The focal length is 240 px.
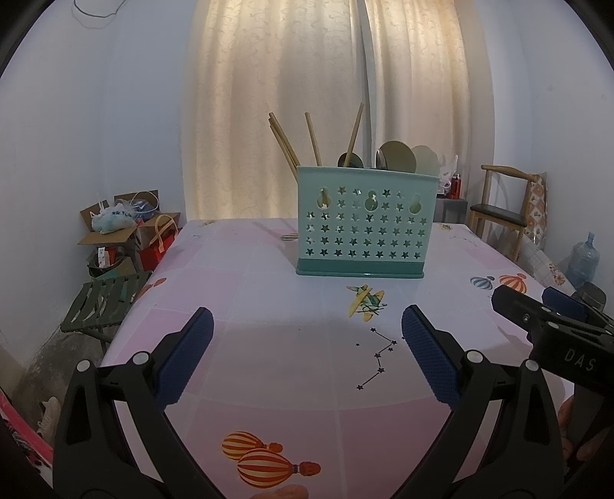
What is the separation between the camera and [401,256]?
1.004 feet

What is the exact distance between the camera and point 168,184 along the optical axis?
3.802 feet

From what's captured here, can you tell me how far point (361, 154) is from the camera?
55.71 inches

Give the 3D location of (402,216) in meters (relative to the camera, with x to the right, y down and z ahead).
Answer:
(0.119, -0.038, 0.283)

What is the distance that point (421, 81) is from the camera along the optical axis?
1289 millimetres

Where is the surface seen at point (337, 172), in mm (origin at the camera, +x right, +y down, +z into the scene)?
(35, -87, 271)

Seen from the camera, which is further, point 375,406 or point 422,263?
point 422,263

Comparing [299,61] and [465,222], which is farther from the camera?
[465,222]

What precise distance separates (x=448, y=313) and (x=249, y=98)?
152.0 centimetres

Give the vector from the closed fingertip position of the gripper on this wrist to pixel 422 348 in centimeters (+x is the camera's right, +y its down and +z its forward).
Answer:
(4.5, 0.5, -5.2)

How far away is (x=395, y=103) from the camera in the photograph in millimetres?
1301

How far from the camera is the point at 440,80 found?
4.226 feet

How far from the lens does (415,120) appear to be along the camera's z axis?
138.3 cm

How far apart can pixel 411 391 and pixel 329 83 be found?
1579 millimetres

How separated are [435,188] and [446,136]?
5.593 ft

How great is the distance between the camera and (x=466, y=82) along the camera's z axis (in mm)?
1266

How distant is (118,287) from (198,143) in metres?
1.00

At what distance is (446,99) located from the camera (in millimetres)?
1360

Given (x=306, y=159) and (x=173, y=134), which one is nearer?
(x=173, y=134)

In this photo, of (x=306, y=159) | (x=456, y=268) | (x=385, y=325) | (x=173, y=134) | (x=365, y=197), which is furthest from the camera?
(x=306, y=159)

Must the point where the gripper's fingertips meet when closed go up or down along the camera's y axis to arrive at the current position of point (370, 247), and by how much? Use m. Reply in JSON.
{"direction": "up", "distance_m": 0.033}

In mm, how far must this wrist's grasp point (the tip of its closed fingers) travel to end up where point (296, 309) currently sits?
125

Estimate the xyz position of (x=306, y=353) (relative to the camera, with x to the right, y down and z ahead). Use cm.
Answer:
(-0.2, 9.2, 19.0)

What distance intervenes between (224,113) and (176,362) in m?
1.58

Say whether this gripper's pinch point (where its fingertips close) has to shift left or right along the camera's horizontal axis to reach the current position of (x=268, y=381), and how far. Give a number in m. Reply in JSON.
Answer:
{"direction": "left", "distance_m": 0.031}

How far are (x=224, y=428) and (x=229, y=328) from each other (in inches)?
4.29

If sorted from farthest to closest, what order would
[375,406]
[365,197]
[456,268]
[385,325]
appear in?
[456,268] → [365,197] → [385,325] → [375,406]
